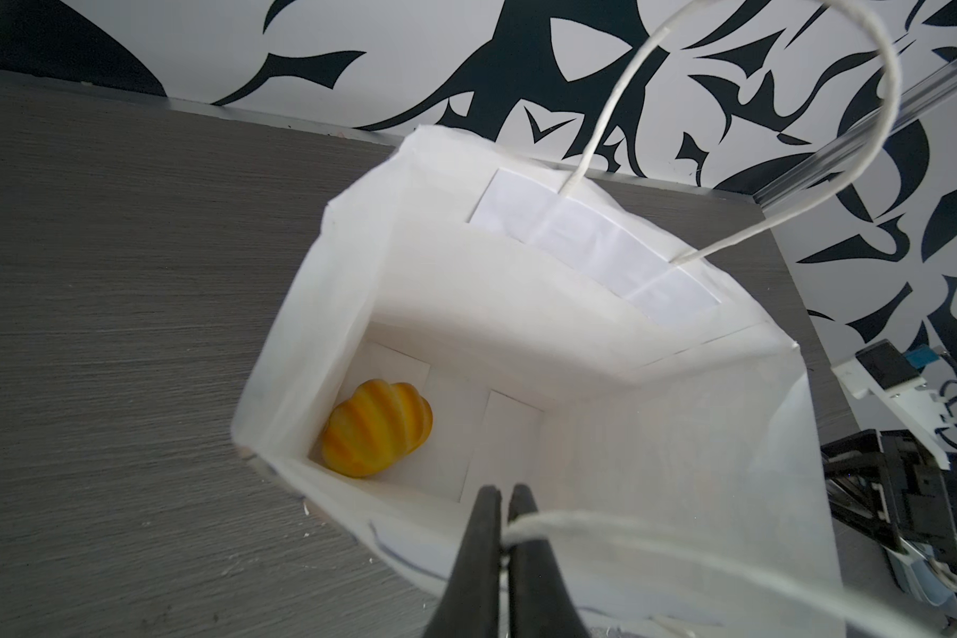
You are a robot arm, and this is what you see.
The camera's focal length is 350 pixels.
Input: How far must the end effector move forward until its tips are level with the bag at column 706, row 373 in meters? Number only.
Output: 0.101
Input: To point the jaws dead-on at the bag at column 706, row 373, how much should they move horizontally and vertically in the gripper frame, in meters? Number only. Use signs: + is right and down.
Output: 0.120, 0.034
